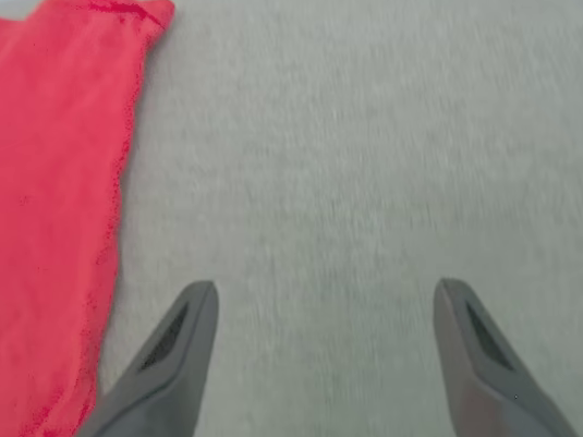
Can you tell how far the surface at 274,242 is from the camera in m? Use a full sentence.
The scene depth at the surface at 274,242 is 0.243 m.
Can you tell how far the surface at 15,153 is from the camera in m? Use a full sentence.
The scene depth at the surface at 15,153 is 0.283 m.
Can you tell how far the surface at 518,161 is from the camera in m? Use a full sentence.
The scene depth at the surface at 518,161 is 0.250 m.
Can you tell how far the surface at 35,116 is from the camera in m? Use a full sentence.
The scene depth at the surface at 35,116 is 0.292 m.
